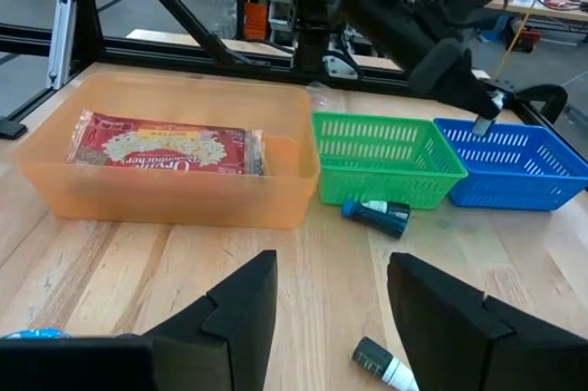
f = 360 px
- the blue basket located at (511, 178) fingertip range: 0.339 m
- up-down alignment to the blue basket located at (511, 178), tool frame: down 0.051 m
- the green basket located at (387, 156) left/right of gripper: right
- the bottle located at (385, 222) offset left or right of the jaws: right 0.078 m
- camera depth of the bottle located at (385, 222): 0.355 m
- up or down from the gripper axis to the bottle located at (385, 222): down
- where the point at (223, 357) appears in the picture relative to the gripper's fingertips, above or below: below
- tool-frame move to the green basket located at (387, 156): right 0.104 m, then down 0.049 m, then forward 0.347 m
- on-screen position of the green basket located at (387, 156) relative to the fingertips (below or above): above
